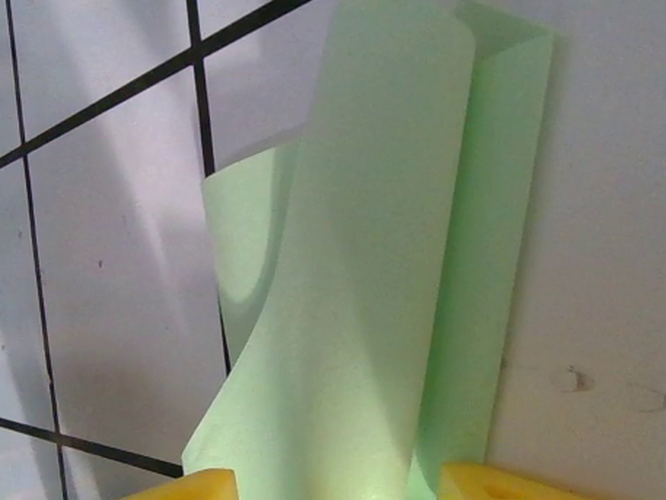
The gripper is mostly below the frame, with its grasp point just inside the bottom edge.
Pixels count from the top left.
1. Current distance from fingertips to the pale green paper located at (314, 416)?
About 0.5 inches from the pale green paper located at (314, 416).
